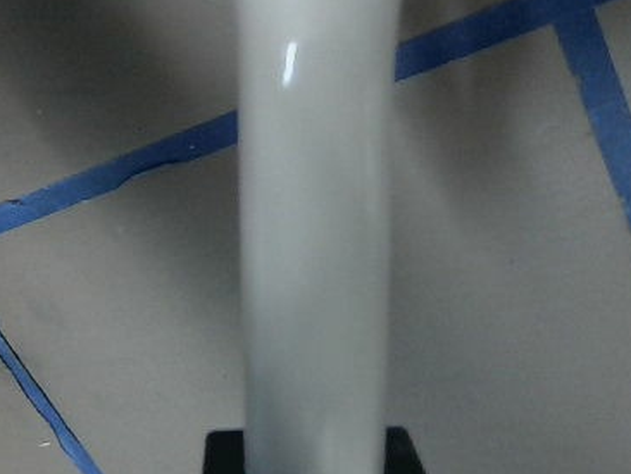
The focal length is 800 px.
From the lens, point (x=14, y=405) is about 32.9 cm away.
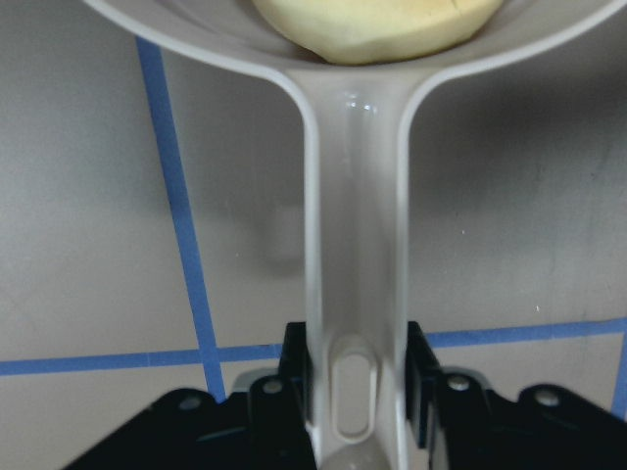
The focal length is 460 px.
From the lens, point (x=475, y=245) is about 23.4 cm away.
